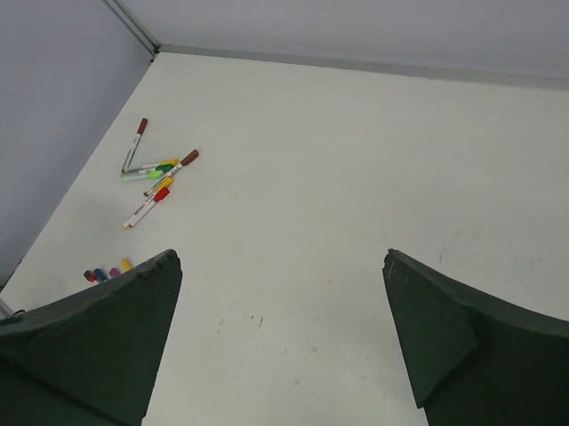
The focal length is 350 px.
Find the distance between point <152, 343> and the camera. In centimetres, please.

Approx. 11.6 cm

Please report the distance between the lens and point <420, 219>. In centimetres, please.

Approx. 48.3 cm

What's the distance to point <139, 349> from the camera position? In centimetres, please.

Approx. 10.6 cm

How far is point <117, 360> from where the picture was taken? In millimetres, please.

Approx. 93 mm

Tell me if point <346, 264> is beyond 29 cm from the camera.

Yes

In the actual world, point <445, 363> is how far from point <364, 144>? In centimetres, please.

Approx. 50.4 cm

